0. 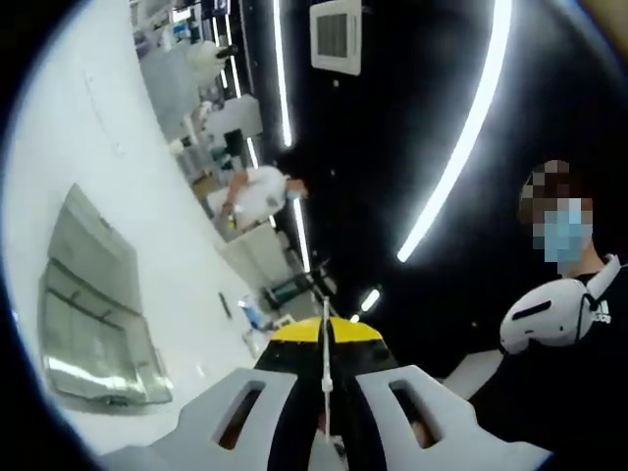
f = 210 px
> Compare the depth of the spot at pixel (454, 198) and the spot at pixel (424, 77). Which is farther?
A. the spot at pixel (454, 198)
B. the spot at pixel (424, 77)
A
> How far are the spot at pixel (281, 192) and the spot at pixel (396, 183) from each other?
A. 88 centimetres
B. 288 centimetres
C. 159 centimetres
C
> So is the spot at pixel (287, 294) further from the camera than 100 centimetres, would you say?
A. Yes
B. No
A
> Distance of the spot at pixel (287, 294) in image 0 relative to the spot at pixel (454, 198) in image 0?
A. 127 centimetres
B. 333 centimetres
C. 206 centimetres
C
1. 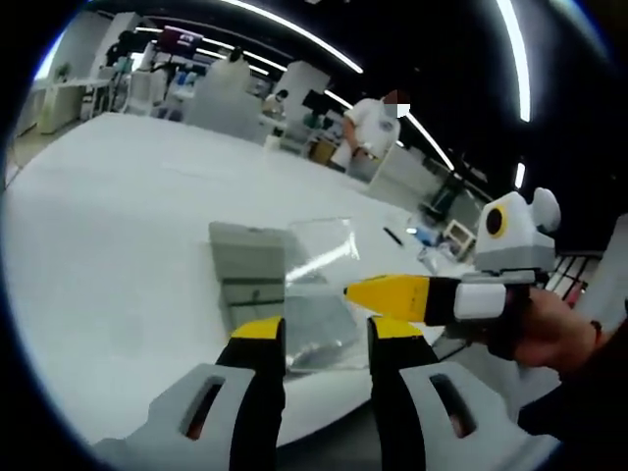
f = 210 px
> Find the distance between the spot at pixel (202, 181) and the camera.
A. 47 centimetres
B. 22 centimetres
A
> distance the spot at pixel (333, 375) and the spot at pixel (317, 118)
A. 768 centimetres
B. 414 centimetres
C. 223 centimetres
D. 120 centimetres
B
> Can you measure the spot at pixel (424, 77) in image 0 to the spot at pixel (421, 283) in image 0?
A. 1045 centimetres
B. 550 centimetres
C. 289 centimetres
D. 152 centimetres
C
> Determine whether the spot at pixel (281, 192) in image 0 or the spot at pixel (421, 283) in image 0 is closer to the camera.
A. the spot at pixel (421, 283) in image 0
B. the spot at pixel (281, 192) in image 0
B
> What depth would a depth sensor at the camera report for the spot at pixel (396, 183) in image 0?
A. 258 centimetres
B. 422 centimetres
A
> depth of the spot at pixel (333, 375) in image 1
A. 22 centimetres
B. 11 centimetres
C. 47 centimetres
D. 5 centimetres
A
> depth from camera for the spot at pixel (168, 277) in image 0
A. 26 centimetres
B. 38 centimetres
B
